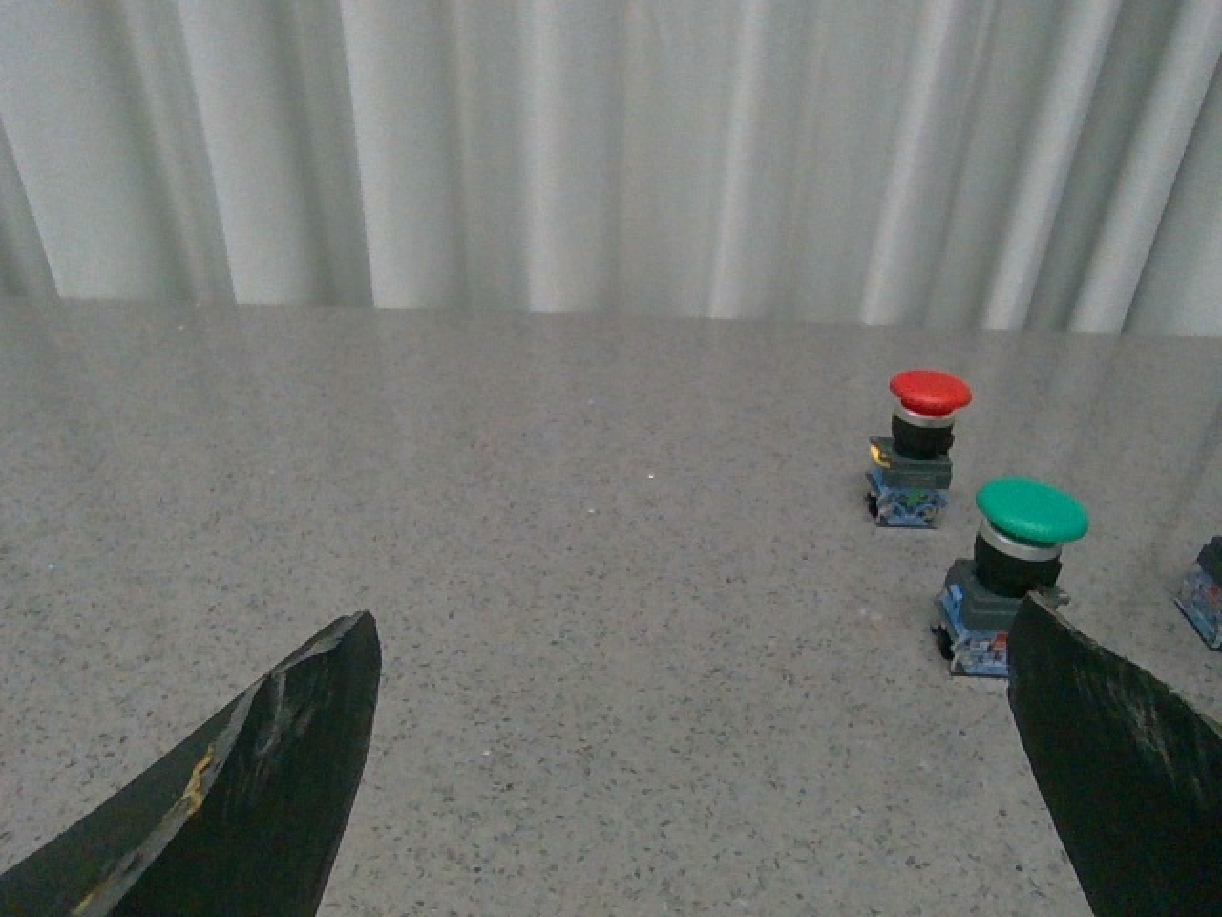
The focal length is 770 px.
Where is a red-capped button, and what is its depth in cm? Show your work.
Pixel: (930, 392)
Endpoints: (892, 392), (970, 392)
Size in pixels = 970 - 892 = 78 px
Physical size: about 3.7 cm
Distance from the camera = focal length * physical size / size in pixels = 770 * 3.7 / 78 = 36.5 cm
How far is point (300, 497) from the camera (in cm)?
41.5
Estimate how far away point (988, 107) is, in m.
0.62
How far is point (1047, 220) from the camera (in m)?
0.64
